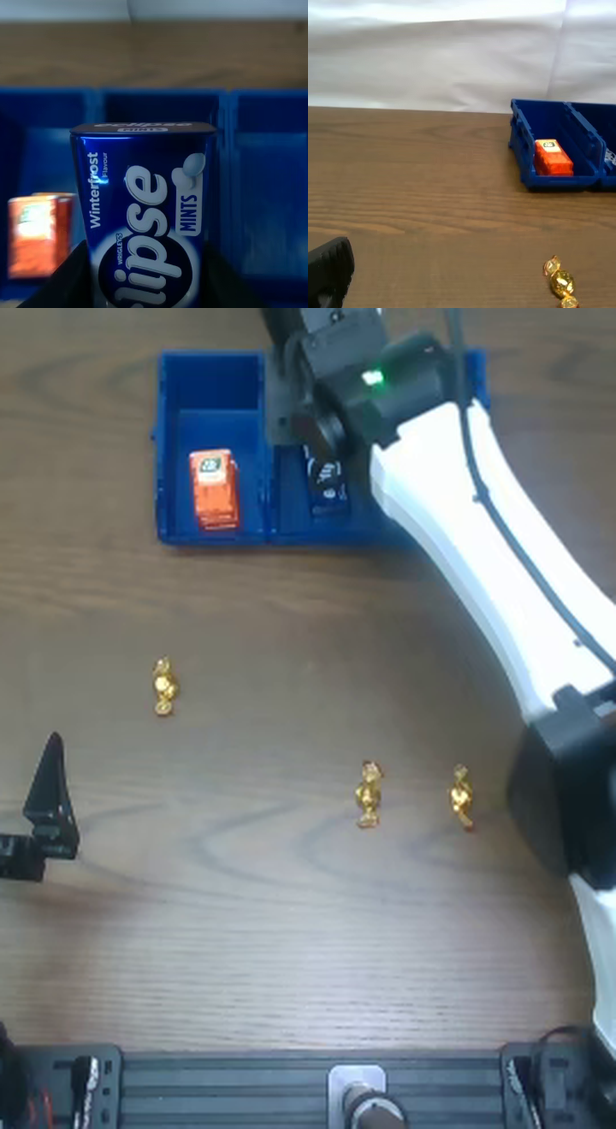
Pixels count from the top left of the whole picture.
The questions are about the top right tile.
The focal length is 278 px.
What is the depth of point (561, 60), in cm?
57.2
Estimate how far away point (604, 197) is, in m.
0.40
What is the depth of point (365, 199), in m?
0.36
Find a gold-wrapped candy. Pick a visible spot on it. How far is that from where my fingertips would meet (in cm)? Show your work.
Where the fingertips would meet: at (481, 257), depth ~ 9.6 cm
Gold-wrapped candy: at (561, 280), depth ~ 26.5 cm
Ahead = object depth - fingertip depth = 26.5 - 9.6 = 16.9 cm
Right of the fingertips ~ 7.7 cm
Down from the fingertips ~ 8.6 cm
Distance = sqrt(ahead**2 + right**2 + down**2) = sqrt(16.9**2 + 7.7**2 + 8.6**2) = 20.5 cm
